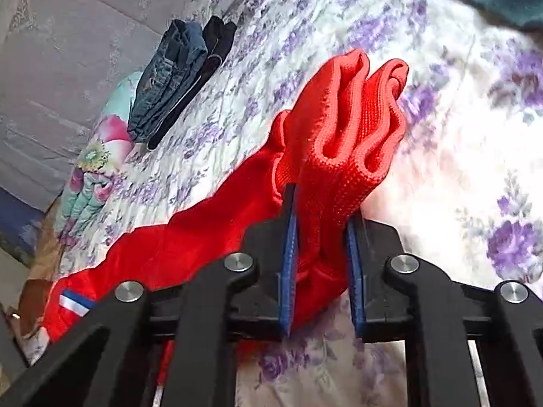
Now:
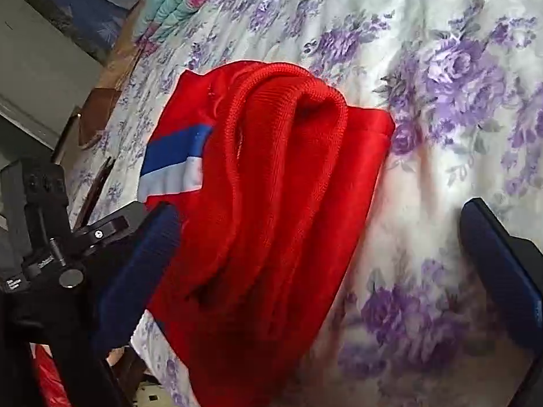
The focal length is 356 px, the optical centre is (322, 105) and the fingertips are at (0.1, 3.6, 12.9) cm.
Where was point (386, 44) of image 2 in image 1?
[204, 184]
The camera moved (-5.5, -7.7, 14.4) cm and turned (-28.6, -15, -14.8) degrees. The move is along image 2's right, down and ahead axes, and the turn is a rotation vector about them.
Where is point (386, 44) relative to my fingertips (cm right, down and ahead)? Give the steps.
In image 1: (204, 184)
Lens distortion: too large to triangulate
Depth: about 18.8 cm
Right of the camera = (x - centre x) * depth / focal length = (386 - 322) * 18.8 / 356 = 3.4 cm
Down from the camera = (y - centre y) * depth / focal length = (44 - 105) * 18.8 / 356 = -3.2 cm
From the fingertips = (right, down, depth) - fingertips = (3.4, -3.2, 18.8) - (0.1, 3.6, 12.9) = (3.3, -6.8, 5.9) cm
Is that point where the fingertips would close? no
